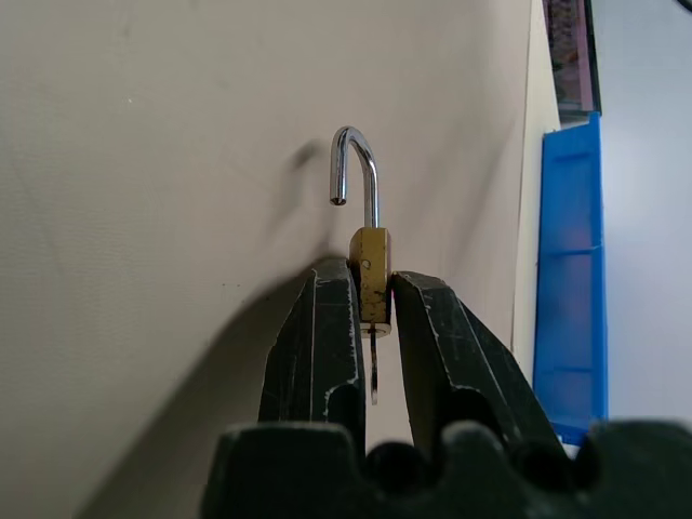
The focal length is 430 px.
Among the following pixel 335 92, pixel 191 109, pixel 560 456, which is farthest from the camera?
pixel 335 92

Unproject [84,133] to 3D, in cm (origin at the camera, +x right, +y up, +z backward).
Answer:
(-4.0, 2.0, -6.7)

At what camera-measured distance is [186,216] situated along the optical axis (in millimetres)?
82

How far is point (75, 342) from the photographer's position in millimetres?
66

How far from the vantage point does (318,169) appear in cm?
11.7

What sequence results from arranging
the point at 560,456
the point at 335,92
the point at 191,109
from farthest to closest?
the point at 335,92 → the point at 191,109 → the point at 560,456

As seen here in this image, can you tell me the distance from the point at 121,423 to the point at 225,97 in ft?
0.217

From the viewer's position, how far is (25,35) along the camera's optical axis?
60mm

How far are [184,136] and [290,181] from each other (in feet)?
0.103

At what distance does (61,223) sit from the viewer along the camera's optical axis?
0.211ft

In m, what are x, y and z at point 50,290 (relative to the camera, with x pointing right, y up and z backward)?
(-0.043, -0.005, -0.063)

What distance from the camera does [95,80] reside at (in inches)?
2.70

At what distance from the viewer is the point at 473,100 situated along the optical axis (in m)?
0.255

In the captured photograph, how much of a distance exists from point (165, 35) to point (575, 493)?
9.7 centimetres

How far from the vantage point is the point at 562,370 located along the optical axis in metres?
0.433

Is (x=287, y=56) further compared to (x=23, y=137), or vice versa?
(x=287, y=56)

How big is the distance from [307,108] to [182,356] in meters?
0.070

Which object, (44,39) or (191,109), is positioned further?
(191,109)

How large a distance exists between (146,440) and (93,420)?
0.011 meters

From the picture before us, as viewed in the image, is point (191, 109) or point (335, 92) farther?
point (335, 92)

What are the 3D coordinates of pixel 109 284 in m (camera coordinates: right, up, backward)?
(-0.038, -0.005, -0.070)

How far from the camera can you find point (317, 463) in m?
0.053

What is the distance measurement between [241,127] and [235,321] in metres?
0.043
